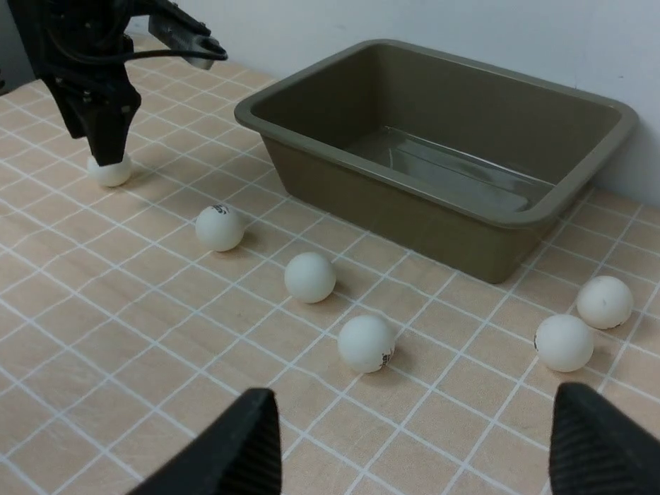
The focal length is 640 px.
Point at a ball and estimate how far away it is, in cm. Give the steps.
Position in the image: (565, 341)
Edge pixels: (533, 343), (593, 343)
Apparent size = 593 - 533 = 60 px
Physical size ≈ 4.0 cm
Depth = focal length × physical size / apparent size = 640 × 4.0 / 60 = 42.7 cm
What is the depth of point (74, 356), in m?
0.462
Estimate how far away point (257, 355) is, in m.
0.463
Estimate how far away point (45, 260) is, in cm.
54.2
